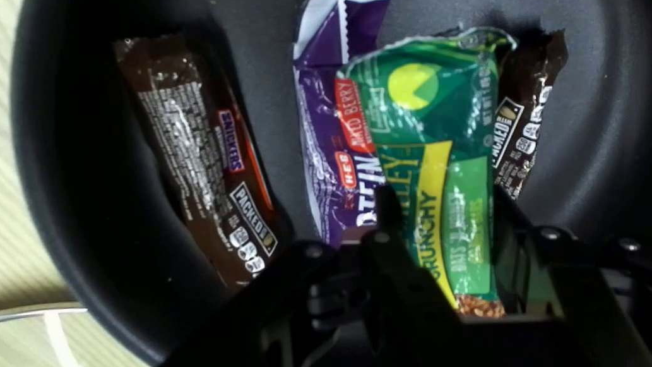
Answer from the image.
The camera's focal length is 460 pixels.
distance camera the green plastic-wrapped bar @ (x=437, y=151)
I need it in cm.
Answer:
13.7cm
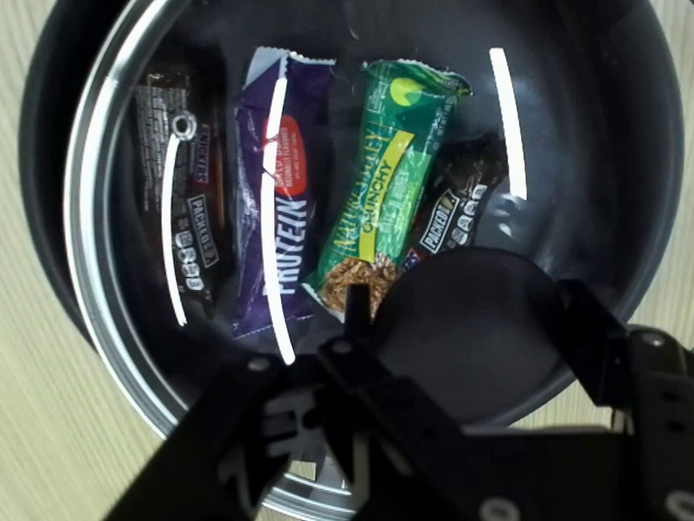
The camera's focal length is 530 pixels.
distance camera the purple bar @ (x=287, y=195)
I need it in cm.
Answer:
26.3cm
